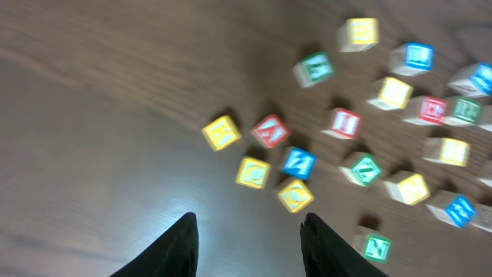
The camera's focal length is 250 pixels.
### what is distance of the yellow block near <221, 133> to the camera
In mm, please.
~286 mm

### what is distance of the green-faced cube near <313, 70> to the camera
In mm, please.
~293 mm

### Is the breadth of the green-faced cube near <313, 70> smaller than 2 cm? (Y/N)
N

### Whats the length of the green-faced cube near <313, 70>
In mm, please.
~45 mm

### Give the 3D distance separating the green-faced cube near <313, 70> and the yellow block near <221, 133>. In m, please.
~0.131 m

